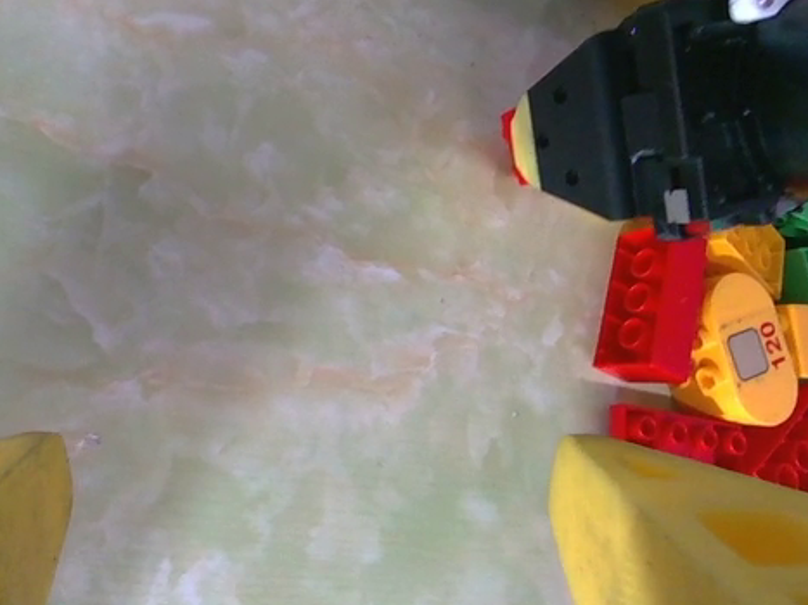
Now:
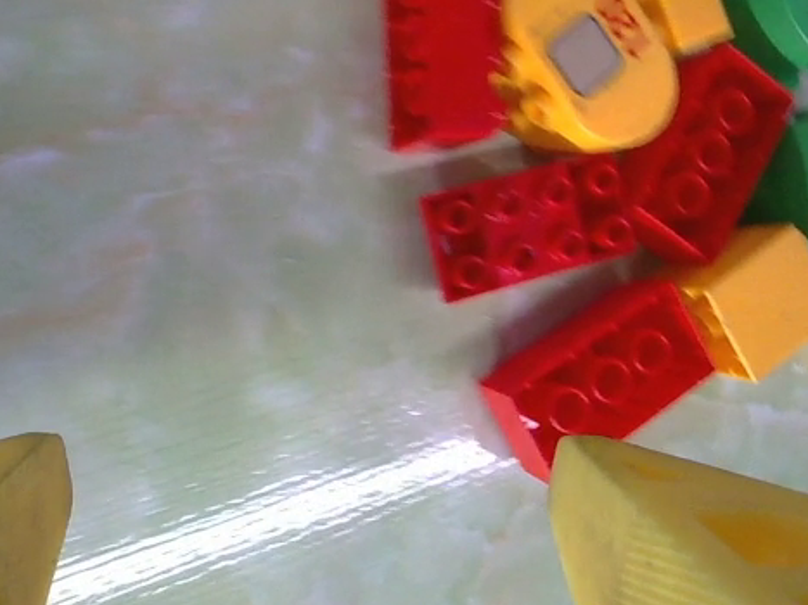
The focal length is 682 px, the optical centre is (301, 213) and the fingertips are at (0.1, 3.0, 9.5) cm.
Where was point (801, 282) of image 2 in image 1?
out of view
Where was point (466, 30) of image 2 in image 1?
[685, 306]
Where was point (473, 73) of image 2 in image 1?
[683, 336]
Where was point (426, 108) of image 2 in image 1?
[640, 346]
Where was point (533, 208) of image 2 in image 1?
[692, 443]
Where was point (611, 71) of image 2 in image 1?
[761, 371]
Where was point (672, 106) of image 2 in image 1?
[790, 411]
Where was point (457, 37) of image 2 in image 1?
[678, 309]
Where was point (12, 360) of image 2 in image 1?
[325, 403]
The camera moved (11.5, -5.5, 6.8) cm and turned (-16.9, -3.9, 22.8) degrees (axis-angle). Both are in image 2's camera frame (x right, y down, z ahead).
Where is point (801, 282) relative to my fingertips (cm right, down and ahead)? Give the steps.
Match in image 1: out of view, so can't triangulate
Depth by eye ≈ 20.3 cm
Right of the camera ≈ 15.1 cm
Down from the camera ≈ 2.1 cm
Offset = (right, down, depth) − fingertips = (15.1, 2.1, 20.3) − (0.1, 3.0, 9.5) = (15.0, -0.9, 10.8) cm
Between the fingers? no
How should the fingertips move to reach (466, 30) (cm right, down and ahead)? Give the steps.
Match in image 1: (685, 306)
Lens distortion: small
Without the rotation = (685, 306) rotated by (16.9, 3.9, -22.8) degrees = (729, -72)
Parallax in x = 729 − 466 = 263 px
Pixels from centre = 729 − 301 = 428 px
Depth = (focal length × move right − pixels from centre × move ahead) / parallax = (682 × 11.5 − 428 × 6.8) / 263 = (7843 − 2910.4) / 263 = 4932.6 / 263 = 18.8 cm
Right of the camera = (x − centre x) × depth / focal length = (466 − 301) × 18.8 / 682 = 4.5 cm
Down from the camera = (y − centre y) × depth / focal length = (30 − 213) × 18.8 / 682 = -5.0 cm
Offset = (right, down, depth) − fingertips = (4.5, -5.0, 18.8) − (0.1, 3.0, 9.5) = (4.4, -8.0, 9.3) cm
Between the fingers? no
